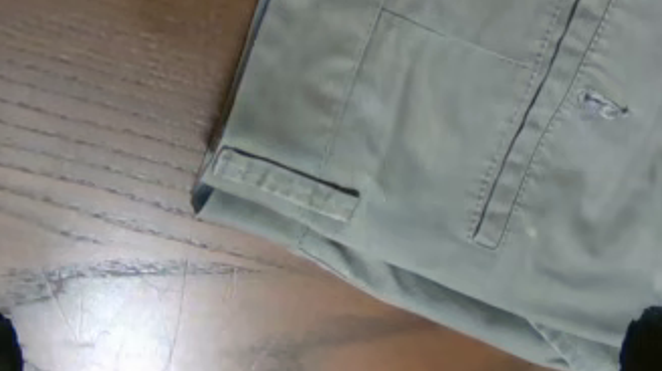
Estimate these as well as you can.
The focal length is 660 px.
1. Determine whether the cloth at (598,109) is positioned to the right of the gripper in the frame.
Yes.
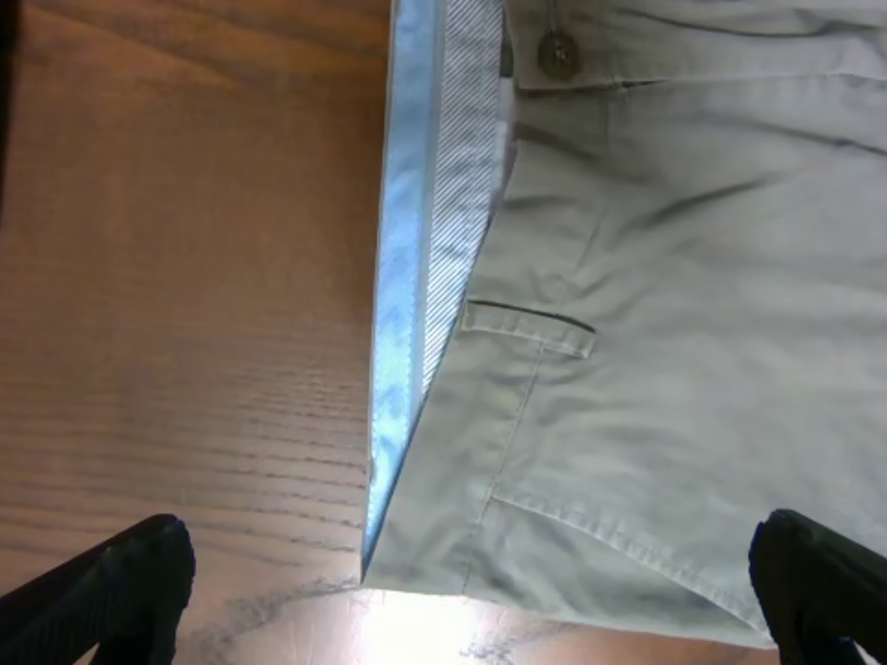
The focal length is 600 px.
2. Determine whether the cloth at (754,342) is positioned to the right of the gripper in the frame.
Yes.
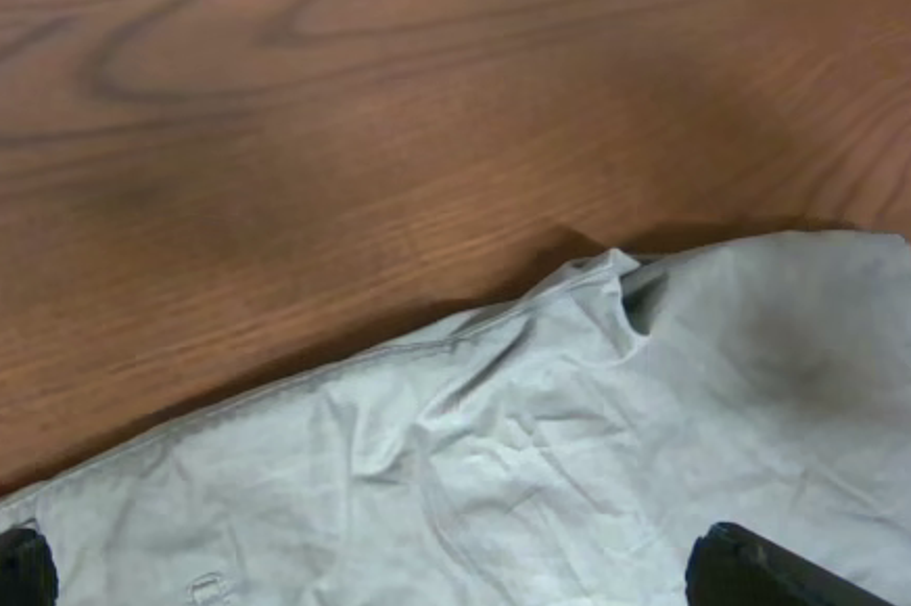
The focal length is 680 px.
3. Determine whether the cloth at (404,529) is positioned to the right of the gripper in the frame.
Yes.
